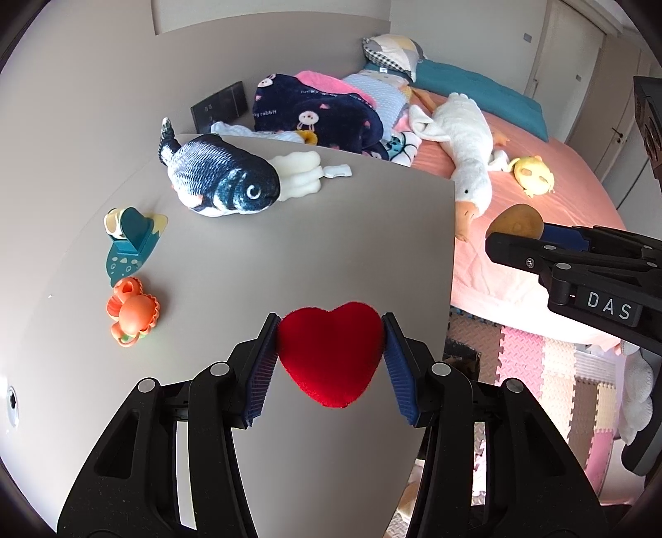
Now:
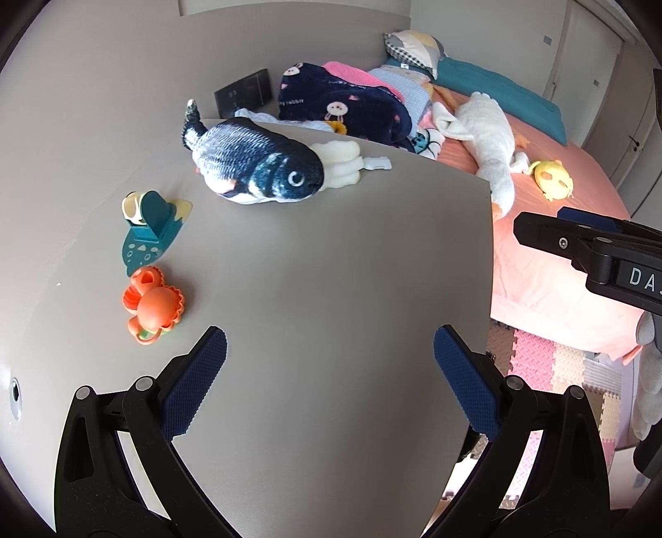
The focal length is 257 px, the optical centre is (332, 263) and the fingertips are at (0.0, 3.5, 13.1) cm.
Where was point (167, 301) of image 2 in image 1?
[145, 308]
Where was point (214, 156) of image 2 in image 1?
[184, 173]
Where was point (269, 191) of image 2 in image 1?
[231, 204]
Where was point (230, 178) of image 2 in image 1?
[198, 194]
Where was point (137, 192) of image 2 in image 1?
[117, 209]
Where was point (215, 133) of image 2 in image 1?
[186, 150]
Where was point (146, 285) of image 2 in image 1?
[126, 294]
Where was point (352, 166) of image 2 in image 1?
[312, 176]
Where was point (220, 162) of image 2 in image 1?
[189, 179]
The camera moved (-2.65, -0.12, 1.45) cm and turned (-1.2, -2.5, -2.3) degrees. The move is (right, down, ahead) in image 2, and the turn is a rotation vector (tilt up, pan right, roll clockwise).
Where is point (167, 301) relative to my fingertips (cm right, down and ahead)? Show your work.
Same point in image 1: (145, 308)
Lens distortion: too large to triangulate
Depth ≈ 16.0 cm
Right of the camera ≈ -12.2 cm
Down from the camera ≈ 2.8 cm
From the fingertips = (right, down, depth) − fingertips = (-12.2, 2.8, 16.0) − (0.0, 3.5, 13.1) = (-12.2, -0.7, 2.9) cm
Between the fingers? no
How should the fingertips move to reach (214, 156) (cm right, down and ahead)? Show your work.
Same point in image 1: (184, 173)
Lens distortion: too large to triangulate
Depth ≈ 21.4 cm
Right of the camera ≈ -11.4 cm
Down from the camera ≈ -10.4 cm
From the fingertips = (right, down, depth) − fingertips = (-11.4, -10.4, 21.4) − (0.0, 3.5, 13.1) = (-11.4, -13.9, 8.3) cm
Between the fingers? no
